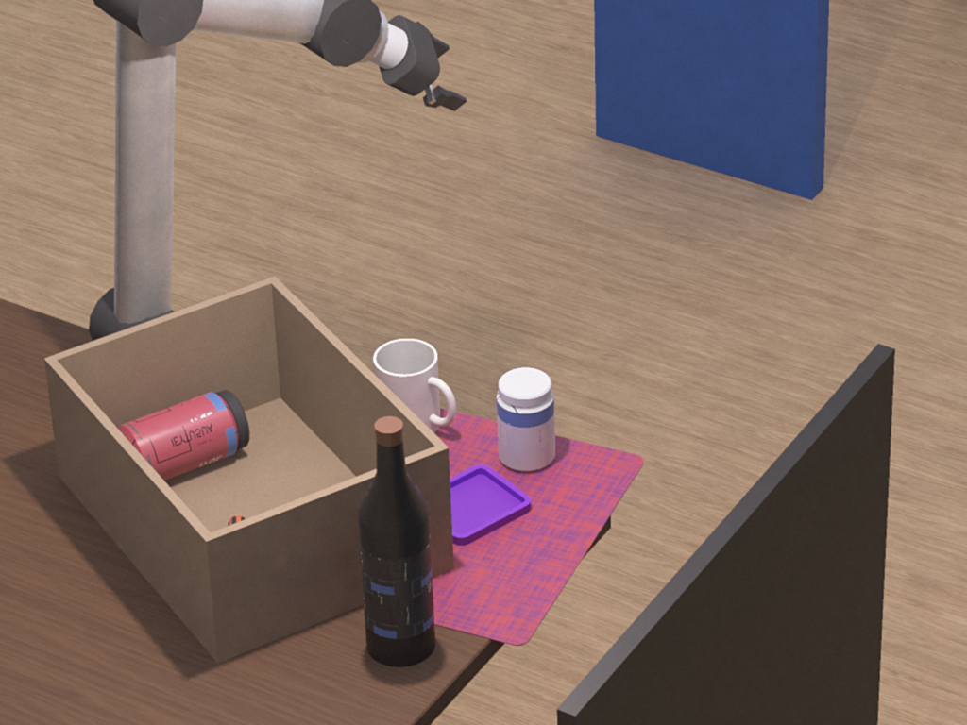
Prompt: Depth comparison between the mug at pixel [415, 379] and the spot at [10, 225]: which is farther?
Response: The spot at [10, 225].

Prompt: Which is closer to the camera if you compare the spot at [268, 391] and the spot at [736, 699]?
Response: The spot at [736, 699].

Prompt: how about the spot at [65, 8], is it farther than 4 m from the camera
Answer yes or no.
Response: Yes.

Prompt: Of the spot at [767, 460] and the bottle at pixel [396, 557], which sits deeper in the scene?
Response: The spot at [767, 460].

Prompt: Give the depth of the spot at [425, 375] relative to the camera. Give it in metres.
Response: 4.2 m.

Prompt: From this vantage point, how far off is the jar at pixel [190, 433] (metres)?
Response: 4.1 m.

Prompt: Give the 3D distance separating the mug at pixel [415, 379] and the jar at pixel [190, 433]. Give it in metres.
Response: 0.3 m.

